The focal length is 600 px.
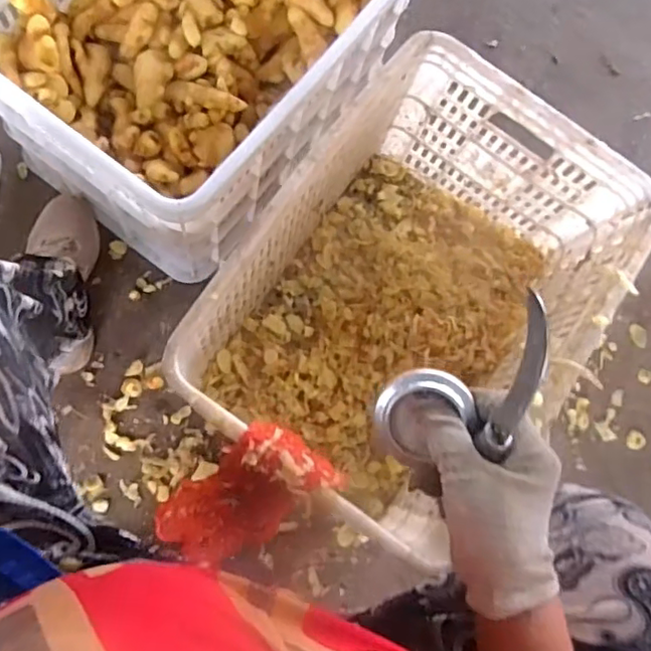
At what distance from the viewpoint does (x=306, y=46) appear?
30.73 inches

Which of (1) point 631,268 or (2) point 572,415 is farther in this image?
(2) point 572,415

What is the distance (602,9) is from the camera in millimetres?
1087

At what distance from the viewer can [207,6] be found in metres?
0.758

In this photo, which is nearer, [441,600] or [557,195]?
[441,600]

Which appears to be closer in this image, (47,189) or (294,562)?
(294,562)

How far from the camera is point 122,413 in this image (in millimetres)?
864

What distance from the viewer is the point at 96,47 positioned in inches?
30.42

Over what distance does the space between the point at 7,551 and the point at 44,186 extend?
2.612ft

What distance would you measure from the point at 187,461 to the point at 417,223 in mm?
505

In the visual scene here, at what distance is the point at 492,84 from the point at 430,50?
0.088 meters

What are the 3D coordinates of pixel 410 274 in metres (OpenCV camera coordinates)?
(0.126, -0.080, 0.902)

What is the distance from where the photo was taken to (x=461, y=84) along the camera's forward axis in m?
0.738

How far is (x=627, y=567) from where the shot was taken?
0.418 metres

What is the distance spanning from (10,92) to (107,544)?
0.559 meters

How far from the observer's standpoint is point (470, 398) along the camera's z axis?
387 millimetres

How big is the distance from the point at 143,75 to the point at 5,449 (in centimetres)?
53.5

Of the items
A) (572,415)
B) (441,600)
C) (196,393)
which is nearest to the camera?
(441,600)

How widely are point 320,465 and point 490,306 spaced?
16.29 inches

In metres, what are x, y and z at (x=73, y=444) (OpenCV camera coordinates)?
(-0.357, 0.165, 0.848)

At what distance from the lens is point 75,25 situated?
75.8 cm

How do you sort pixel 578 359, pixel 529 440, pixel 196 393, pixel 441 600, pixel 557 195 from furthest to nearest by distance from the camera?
pixel 557 195, pixel 578 359, pixel 196 393, pixel 441 600, pixel 529 440

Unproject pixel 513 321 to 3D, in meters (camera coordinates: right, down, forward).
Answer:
(0.266, -0.009, 0.857)
